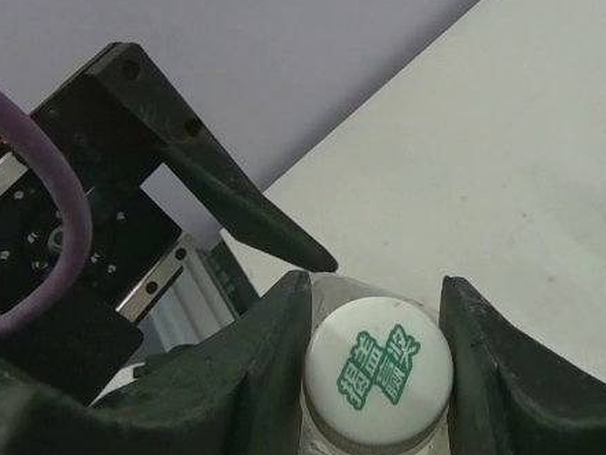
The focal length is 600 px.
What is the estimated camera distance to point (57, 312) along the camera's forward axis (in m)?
0.250

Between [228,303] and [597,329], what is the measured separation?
41.6cm

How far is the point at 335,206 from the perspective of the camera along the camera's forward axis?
0.716m

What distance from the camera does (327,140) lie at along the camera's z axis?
0.779m

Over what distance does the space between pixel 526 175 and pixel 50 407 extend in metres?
0.612

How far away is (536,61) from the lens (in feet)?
2.171

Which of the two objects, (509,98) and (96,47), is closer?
(96,47)

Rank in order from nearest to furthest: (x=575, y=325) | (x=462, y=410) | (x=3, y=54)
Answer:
(x=462, y=410), (x=575, y=325), (x=3, y=54)

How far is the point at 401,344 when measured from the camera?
0.112m

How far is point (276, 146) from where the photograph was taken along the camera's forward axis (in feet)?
2.538

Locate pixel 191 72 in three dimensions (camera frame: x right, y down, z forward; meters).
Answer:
(-0.118, -0.169, 0.666)

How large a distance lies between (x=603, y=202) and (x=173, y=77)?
462mm

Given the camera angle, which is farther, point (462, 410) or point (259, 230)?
point (259, 230)

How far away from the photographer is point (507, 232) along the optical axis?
575mm

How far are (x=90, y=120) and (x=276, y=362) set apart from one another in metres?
0.179

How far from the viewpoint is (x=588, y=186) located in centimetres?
55.1

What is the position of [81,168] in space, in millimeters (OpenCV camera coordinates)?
(-86, -24, 250)

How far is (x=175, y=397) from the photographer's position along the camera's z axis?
0.075 m

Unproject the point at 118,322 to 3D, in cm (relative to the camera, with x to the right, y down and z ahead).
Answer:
(-7.6, 4.0, 26.6)

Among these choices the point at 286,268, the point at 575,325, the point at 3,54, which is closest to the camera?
the point at 575,325

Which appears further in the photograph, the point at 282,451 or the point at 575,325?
the point at 575,325

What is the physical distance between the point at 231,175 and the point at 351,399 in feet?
0.501

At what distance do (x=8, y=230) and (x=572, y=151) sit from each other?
51.9cm
